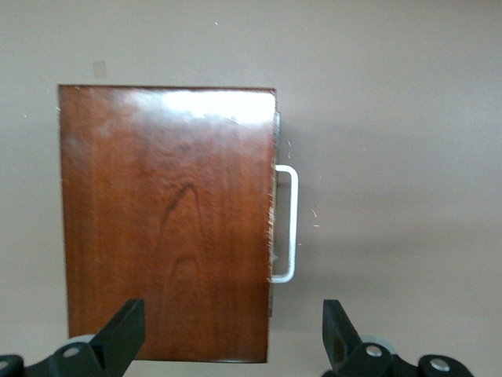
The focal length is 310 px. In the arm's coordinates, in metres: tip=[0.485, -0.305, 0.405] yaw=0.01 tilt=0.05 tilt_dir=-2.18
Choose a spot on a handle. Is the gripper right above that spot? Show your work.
Handle: pixel (285, 278)
Where the gripper would land: (250, 221)
Gap right in the image ≈ 0.045 m
Gap up in the image ≈ -0.095 m
Image right, in the arm's axes = (cos(yaw), sin(yaw)) = (cos(0.01), sin(0.01)) = (1.000, 0.010)
Image up, in the arm's axes = (-sin(yaw), cos(yaw)) = (-0.010, 1.000)
Move = gap right * image right + gap up * image up = 0.045 * (1.000, 0.010) + (-0.095) * (-0.010, 1.000) = (0.046, -0.095) m
Goal = tip + move = (0.485, -0.305) + (0.046, -0.095) = (0.531, -0.400) m
Distance to move = sqrt(0.046^2 + (-0.095)^2) = 0.106 m
Lined up (within 0.02 m)? 0.106 >= 0.02, so no
